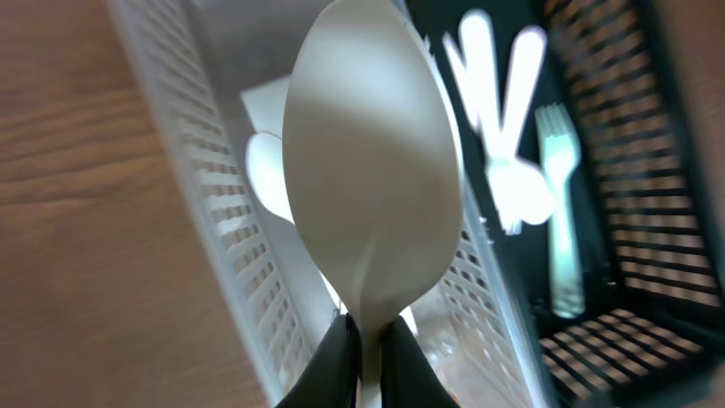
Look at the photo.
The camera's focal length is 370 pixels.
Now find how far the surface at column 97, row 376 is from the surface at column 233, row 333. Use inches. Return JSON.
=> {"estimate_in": 3.7}
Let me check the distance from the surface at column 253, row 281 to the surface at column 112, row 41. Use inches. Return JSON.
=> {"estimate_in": 7.7}
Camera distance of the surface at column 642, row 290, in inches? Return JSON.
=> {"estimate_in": 10.3}
